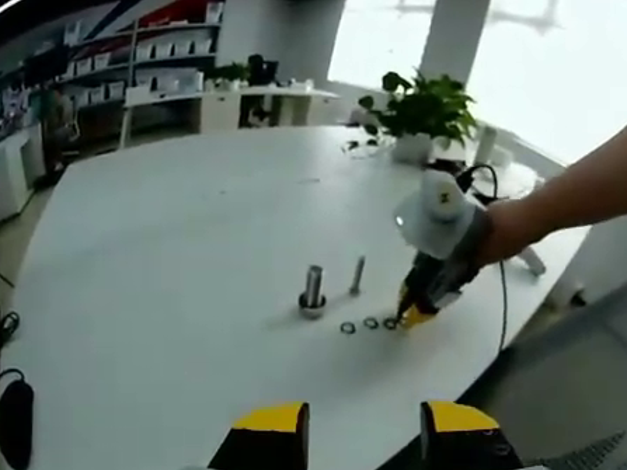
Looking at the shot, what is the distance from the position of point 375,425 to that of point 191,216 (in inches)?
19.40

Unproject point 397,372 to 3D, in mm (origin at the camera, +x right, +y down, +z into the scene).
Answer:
(94, 157, 306)

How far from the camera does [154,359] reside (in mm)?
290

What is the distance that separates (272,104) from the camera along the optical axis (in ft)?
13.756

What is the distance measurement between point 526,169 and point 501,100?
36.66 inches

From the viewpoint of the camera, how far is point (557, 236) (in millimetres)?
728

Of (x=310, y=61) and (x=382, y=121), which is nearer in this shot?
(x=382, y=121)

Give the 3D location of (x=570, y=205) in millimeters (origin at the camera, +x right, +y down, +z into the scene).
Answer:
(244, -39, 210)

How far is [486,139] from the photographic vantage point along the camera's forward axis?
1.065 m

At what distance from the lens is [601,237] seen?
4.712 ft

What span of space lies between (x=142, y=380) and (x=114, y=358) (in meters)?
0.055

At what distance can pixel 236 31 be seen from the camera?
183.02 inches

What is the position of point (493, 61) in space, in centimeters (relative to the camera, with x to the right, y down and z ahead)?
(151.0, -165.5, 200.4)

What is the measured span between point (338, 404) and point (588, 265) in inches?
95.71

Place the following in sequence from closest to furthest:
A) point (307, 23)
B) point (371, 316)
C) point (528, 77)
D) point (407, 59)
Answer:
point (371, 316)
point (528, 77)
point (407, 59)
point (307, 23)

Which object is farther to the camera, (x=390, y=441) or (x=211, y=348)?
(x=211, y=348)

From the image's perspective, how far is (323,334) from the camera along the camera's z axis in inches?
13.79

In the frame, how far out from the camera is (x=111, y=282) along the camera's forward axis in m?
0.387

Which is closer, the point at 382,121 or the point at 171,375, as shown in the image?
the point at 171,375

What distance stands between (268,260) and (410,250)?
0.849ft

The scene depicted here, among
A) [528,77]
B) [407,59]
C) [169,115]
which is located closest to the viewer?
[528,77]

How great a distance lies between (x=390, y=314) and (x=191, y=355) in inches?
10.40

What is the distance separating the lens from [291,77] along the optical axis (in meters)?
5.014
